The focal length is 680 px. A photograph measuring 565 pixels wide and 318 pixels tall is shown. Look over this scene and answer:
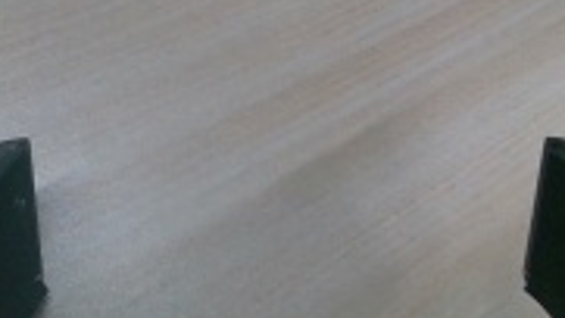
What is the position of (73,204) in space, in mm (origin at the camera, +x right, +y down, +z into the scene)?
(-34, 7, 106)

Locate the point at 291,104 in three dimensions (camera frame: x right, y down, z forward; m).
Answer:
(0.001, -0.010, 0.126)

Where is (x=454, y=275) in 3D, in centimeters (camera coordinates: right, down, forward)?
(3.0, 2.1, 12.5)

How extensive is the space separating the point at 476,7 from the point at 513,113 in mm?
25

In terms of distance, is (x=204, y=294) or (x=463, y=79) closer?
(x=204, y=294)

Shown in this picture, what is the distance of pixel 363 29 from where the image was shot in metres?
0.138

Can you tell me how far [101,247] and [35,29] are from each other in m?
0.041

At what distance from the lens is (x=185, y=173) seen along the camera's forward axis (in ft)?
0.376

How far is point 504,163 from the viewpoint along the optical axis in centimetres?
13.8

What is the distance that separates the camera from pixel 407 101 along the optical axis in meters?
0.135

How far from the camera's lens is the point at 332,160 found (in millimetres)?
125

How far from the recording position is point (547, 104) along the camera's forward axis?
0.483 feet

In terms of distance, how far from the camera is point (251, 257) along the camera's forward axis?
11.3 cm

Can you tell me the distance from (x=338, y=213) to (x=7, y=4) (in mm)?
69

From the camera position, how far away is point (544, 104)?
147 mm

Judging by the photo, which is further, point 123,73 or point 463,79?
point 463,79

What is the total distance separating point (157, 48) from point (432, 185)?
5.7cm

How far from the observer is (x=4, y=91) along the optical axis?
4.28 inches

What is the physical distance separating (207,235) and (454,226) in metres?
0.047

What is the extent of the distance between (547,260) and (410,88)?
4.8 centimetres

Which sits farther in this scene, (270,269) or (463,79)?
(463,79)
